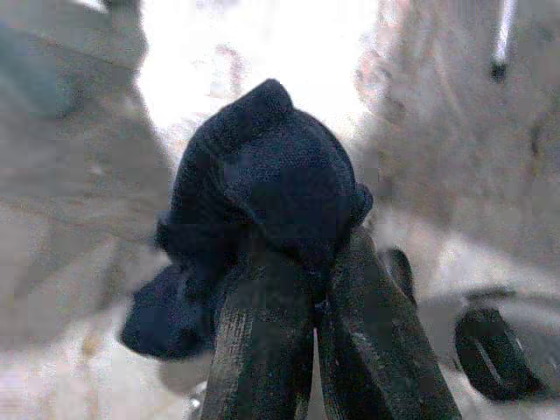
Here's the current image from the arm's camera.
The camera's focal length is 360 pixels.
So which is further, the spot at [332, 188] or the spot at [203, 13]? the spot at [203, 13]
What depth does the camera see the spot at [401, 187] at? approximately 652mm
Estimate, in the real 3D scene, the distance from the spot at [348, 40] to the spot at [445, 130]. approximately 250mm
